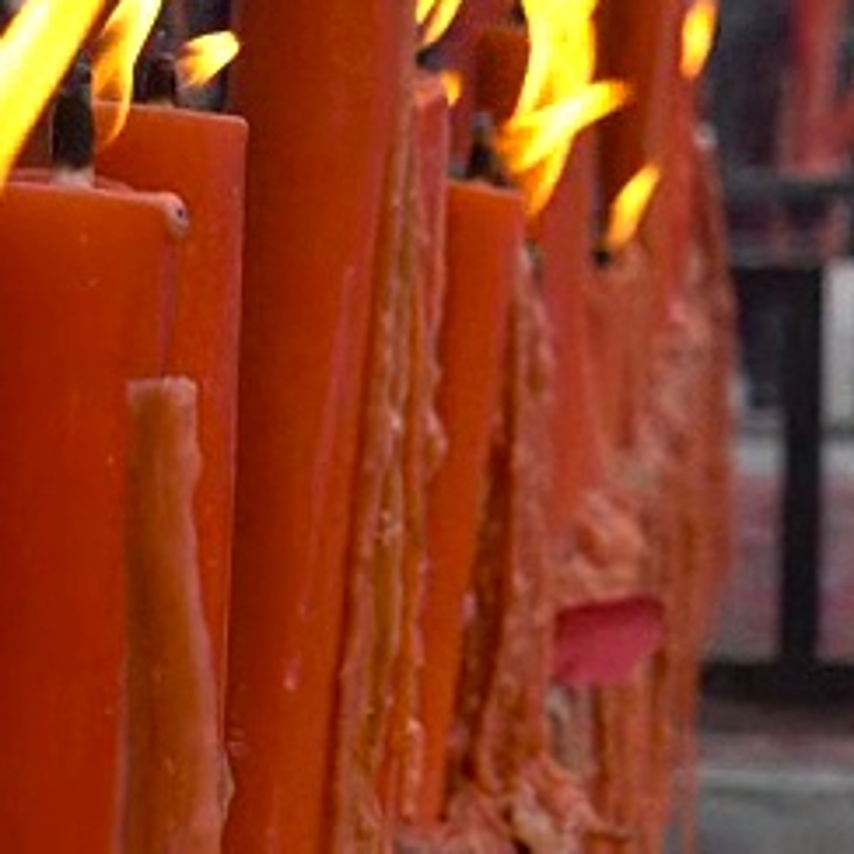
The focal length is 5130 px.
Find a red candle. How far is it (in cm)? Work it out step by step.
Location: (467, 449)
Opposite edges: (425, 813), (488, 190)
Size in the image = sqrt((488 - 425)**2 + (813 - 190)**2) = 626 px
Physical size ~ 23.1 cm
Distance = focal length * physical size / size in the image = 5130 * 23.1 / 626 = 189.3 cm
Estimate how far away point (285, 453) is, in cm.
157.6
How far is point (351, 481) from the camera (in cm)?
160.2
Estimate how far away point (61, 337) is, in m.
1.328
